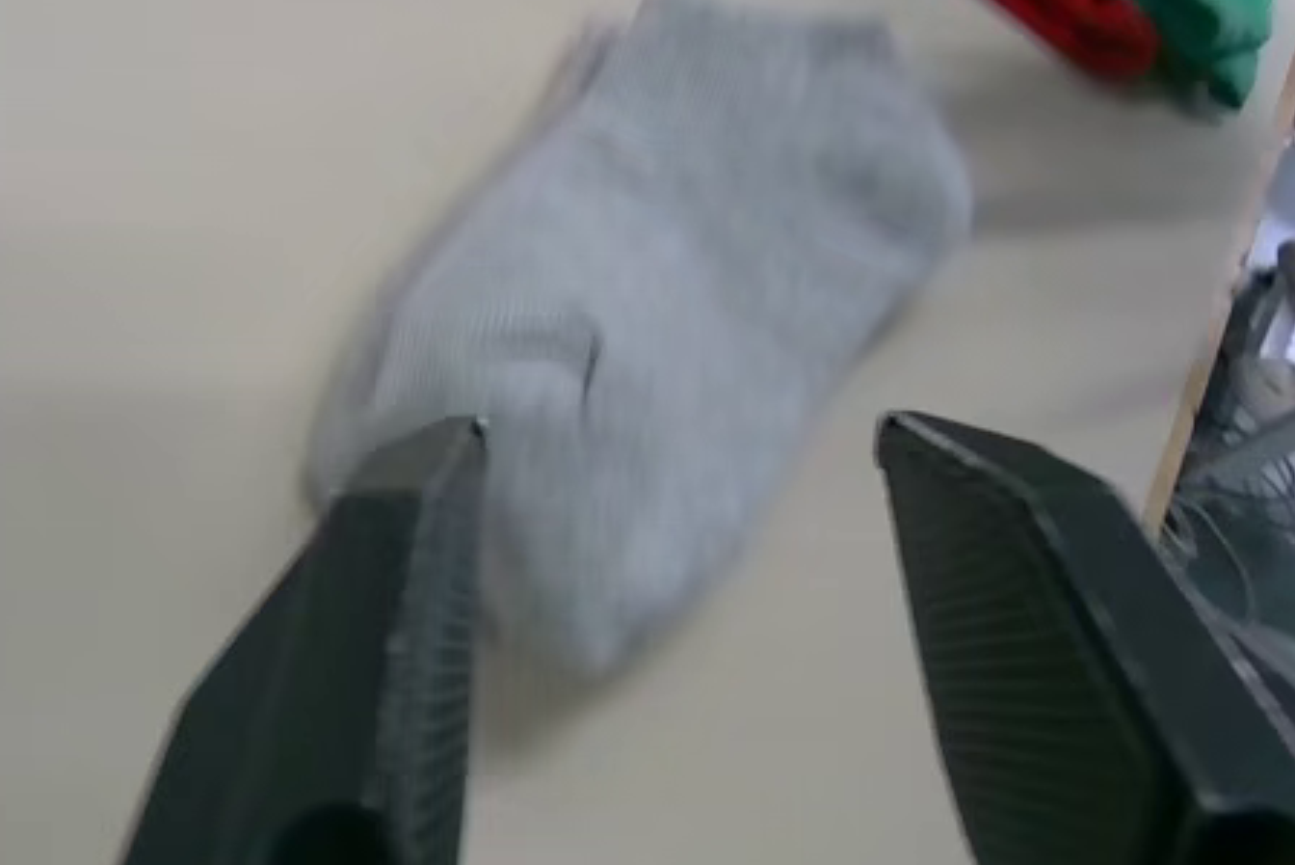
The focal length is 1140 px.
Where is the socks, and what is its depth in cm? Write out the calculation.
Location: (709, 299)
Edges: (474, 182), (817, 423)
Apparent size = sqrt((817 - 474)**2 + (423 - 182)**2) = 419 px
Physical size ~ 8.1 cm
Depth = focal length * physical size / apparent size = 1140 * 8.1 / 419 = 22.0 cm
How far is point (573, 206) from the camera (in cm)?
21.9
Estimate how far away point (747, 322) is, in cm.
22.0
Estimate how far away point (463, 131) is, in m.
0.234
